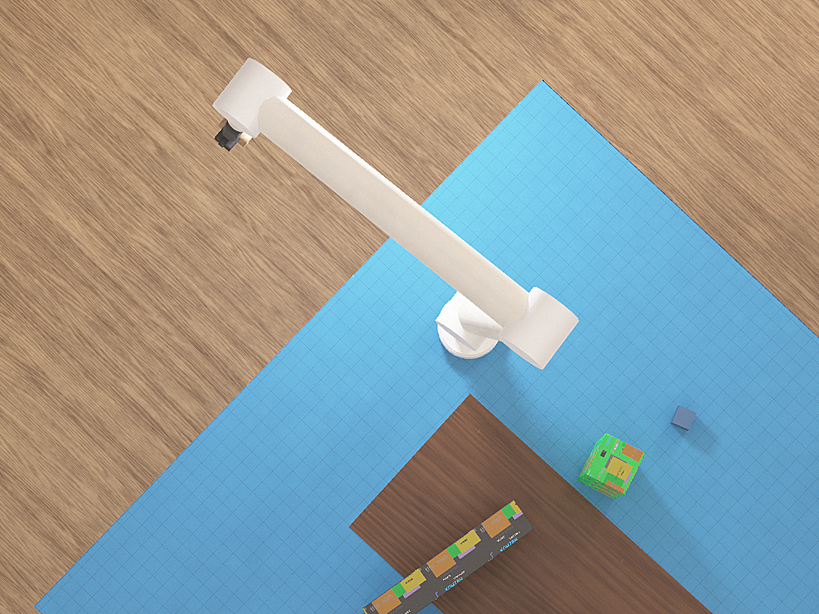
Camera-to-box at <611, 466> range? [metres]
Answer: 3.97 m
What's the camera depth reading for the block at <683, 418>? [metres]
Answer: 4.15 m
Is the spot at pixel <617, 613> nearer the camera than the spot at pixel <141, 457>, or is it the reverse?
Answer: the spot at pixel <617, 613>
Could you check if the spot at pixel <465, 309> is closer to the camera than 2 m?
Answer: no
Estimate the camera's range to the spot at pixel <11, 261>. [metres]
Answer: 5.01 m
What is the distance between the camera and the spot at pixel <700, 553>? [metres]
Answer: 4.16 m
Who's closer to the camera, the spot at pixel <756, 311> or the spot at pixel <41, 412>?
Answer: the spot at pixel <756, 311>
